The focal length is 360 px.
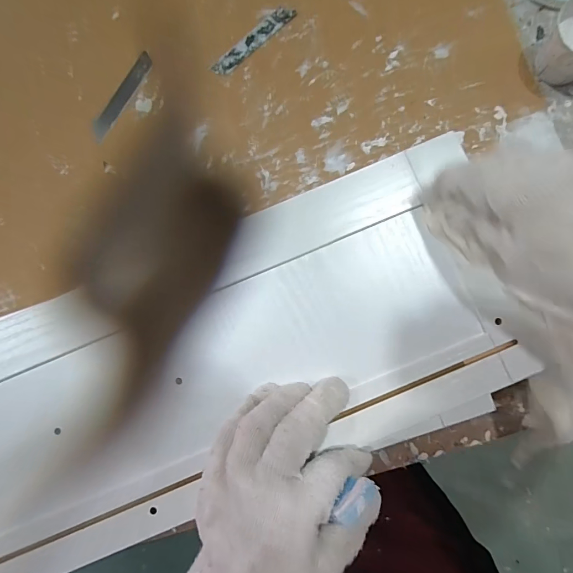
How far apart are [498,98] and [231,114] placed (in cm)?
25.1

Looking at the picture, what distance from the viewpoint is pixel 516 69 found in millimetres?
338

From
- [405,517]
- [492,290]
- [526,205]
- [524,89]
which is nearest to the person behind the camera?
[526,205]

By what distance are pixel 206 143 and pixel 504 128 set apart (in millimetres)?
278

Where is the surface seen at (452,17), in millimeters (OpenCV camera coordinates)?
(159, -259, 346)

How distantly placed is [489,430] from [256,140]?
33.8cm

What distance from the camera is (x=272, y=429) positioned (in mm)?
222

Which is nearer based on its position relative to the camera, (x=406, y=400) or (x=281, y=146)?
(x=406, y=400)

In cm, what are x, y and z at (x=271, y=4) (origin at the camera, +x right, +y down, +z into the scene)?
(-1.5, -27.8, 35.5)

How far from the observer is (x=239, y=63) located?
0.351 m

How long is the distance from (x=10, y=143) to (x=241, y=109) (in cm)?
23.2

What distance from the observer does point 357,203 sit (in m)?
0.263

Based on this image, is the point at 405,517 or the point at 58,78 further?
the point at 405,517

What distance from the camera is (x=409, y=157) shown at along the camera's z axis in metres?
0.257

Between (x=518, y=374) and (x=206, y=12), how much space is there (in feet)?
1.379

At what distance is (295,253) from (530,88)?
284mm

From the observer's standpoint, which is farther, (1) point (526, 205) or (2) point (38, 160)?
(2) point (38, 160)

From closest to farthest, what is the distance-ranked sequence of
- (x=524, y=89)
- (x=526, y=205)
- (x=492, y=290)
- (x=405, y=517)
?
1. (x=526, y=205)
2. (x=492, y=290)
3. (x=524, y=89)
4. (x=405, y=517)

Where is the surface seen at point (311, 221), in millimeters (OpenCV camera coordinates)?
(18, -47, 262)

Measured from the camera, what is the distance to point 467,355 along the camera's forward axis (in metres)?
0.249

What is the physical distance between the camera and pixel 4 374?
0.256 meters

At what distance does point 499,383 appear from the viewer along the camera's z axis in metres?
0.246

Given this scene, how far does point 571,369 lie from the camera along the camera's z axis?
24.0cm
